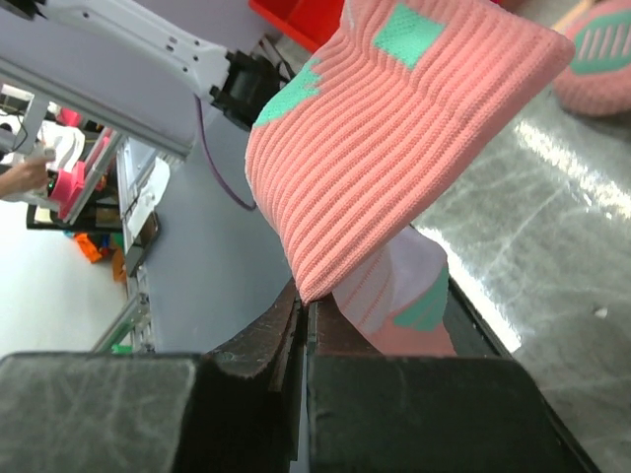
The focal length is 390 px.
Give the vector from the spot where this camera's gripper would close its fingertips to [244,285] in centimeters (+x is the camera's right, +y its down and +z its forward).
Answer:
(-11.3, 5.8, 42.9)

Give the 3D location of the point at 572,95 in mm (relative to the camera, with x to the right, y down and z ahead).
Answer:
(205, -114, 314)

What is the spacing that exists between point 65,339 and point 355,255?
8.366 ft

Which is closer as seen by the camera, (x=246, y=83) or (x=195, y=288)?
(x=246, y=83)

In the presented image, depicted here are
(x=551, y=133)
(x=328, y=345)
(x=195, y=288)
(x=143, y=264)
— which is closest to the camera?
(x=328, y=345)

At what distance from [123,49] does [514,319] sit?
0.755m

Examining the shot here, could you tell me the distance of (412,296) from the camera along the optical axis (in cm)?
20.0

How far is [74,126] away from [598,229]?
5.997 feet

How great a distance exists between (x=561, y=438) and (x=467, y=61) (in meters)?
0.296

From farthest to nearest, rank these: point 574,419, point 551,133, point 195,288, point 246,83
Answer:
point 195,288
point 246,83
point 551,133
point 574,419

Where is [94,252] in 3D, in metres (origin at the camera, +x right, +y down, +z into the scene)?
(-1.557, 0.126, 2.612)

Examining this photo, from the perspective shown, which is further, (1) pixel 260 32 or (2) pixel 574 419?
(1) pixel 260 32

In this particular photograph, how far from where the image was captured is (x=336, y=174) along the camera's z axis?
4.49 inches

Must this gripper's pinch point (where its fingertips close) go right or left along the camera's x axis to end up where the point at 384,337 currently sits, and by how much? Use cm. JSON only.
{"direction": "right", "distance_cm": 3.2}

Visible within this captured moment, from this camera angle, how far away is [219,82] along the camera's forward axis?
46.8 cm

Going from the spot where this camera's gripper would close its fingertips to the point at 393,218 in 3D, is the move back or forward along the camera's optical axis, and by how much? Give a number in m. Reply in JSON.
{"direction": "back", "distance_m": 0.047}

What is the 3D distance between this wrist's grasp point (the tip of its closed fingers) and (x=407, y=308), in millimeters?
66

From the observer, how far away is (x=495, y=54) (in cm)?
8.8

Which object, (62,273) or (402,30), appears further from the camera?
(62,273)

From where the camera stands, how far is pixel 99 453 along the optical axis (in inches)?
1.13

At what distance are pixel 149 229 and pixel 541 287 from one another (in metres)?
0.767

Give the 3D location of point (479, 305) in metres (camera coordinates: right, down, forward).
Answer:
(0.140, 0.064, 0.345)

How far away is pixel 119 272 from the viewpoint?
101.80 inches

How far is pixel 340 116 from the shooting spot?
0.121 metres

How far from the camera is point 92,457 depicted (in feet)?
0.093

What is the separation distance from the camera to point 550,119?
1.145 feet

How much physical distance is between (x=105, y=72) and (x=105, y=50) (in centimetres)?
3.8
